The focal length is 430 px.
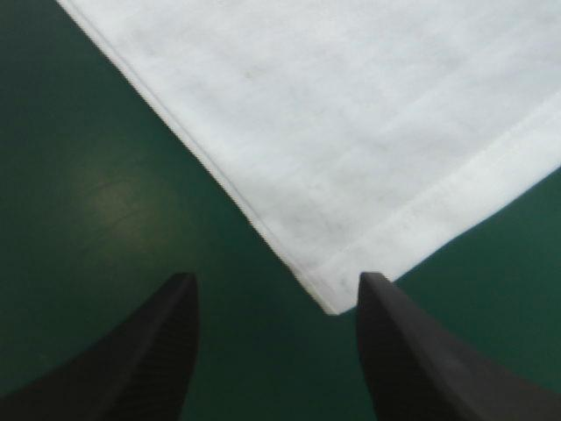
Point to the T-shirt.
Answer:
(351, 115)

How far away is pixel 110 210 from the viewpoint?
0.16 meters

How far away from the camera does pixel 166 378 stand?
0.09 metres

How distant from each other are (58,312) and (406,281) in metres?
0.14

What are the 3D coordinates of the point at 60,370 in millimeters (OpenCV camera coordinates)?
(-36, 30, 72)

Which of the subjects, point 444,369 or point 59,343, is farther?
point 59,343

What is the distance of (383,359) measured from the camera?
0.10 metres

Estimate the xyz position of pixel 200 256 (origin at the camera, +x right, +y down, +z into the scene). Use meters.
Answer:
(-0.029, 0.026, 0.164)

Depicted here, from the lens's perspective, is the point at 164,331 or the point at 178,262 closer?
the point at 164,331

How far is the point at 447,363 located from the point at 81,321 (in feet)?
0.47

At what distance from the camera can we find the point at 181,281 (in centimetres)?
10.8

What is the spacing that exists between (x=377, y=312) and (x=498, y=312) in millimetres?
102

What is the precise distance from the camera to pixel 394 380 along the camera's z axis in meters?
0.09

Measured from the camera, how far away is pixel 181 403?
104mm

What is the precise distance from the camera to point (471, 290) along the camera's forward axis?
17.3cm

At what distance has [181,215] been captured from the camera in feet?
0.52

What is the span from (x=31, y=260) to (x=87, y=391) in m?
0.12
